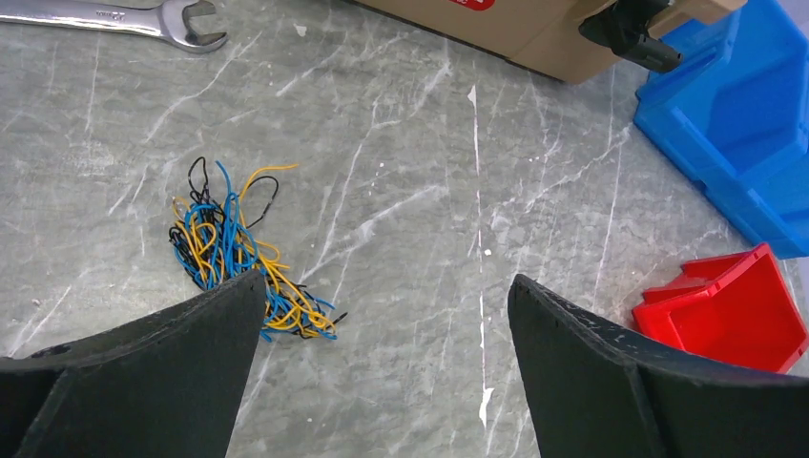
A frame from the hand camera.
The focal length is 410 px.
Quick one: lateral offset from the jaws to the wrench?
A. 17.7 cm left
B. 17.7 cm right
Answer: A
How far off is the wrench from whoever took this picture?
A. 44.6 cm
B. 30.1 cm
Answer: B
